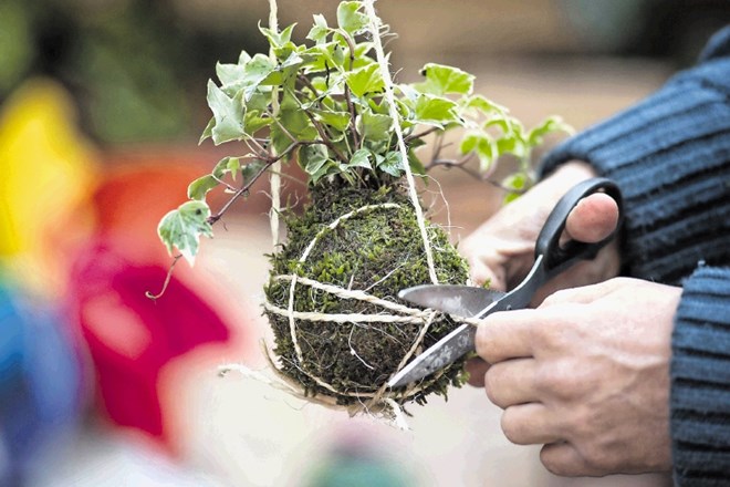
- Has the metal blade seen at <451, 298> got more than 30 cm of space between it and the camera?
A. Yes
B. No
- A. Yes
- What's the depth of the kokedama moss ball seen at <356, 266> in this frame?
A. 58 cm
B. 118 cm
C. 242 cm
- A. 58 cm
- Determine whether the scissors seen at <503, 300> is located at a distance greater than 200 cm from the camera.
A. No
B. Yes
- A. No
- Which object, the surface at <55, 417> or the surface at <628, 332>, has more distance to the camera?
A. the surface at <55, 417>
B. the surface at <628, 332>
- A. the surface at <55, 417>
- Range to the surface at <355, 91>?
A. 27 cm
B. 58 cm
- B. 58 cm
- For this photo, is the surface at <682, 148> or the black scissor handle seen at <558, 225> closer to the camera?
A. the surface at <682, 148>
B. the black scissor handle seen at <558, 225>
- B. the black scissor handle seen at <558, 225>
